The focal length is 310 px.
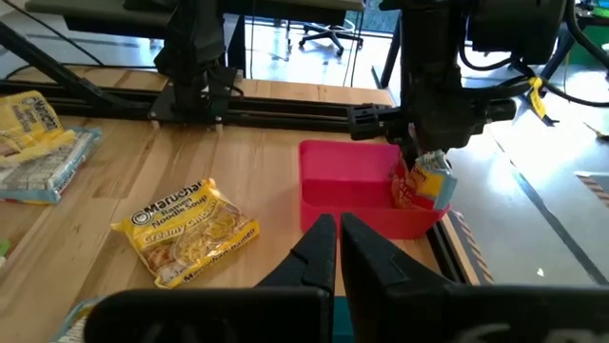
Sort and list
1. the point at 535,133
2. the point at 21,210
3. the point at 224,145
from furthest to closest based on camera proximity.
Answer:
1. the point at 535,133
2. the point at 224,145
3. the point at 21,210

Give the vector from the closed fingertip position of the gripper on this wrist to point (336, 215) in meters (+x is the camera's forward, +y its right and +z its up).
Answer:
(0.244, 0.019, -0.032)

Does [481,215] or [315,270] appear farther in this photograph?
[481,215]

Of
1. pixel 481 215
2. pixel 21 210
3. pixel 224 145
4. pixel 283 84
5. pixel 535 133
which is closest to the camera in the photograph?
pixel 21 210

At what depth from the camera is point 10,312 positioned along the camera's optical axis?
294 millimetres

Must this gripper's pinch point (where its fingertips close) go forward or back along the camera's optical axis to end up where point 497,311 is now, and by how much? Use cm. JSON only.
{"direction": "back", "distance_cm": 7.4}

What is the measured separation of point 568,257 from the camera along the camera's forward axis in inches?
59.85

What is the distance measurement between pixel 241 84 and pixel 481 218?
151.7 cm

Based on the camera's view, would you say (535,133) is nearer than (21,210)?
No

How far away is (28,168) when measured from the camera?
38.7 centimetres

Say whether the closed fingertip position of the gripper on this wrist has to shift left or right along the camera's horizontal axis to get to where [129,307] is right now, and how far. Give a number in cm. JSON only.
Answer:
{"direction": "left", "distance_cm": 3.1}

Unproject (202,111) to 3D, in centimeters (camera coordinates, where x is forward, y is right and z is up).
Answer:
(53.0, -18.7, 10.3)

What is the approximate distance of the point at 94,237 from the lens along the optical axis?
36.2 cm

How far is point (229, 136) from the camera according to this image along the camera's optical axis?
0.535m

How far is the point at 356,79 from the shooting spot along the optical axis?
9.065 ft

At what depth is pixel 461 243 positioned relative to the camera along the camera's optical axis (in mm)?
404

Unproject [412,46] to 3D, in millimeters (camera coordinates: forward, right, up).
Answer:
(305, 101, 125)

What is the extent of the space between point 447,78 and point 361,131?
0.105 metres

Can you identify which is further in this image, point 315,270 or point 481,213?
point 481,213

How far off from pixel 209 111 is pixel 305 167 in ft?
0.676

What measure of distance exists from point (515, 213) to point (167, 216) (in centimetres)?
189.7

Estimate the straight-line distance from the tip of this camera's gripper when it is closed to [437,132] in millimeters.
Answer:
229

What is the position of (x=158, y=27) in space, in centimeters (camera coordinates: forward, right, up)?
(73.3, -36.6, 34.7)

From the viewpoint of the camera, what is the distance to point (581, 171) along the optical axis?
6.917ft

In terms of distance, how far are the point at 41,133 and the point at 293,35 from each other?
332.7cm

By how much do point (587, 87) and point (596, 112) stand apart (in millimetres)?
578

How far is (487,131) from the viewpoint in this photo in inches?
93.05
